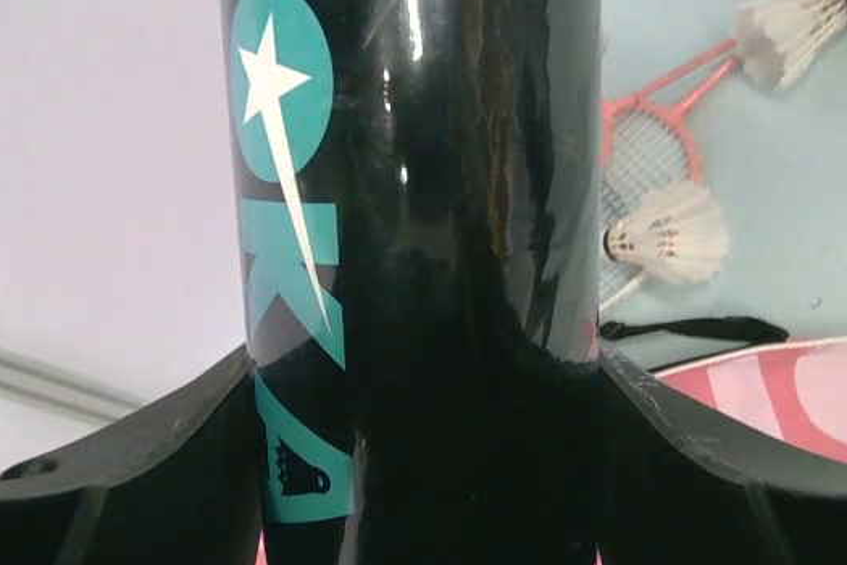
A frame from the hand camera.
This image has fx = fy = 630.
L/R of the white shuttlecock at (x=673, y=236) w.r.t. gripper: right
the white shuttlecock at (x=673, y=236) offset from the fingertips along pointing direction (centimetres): 17.3
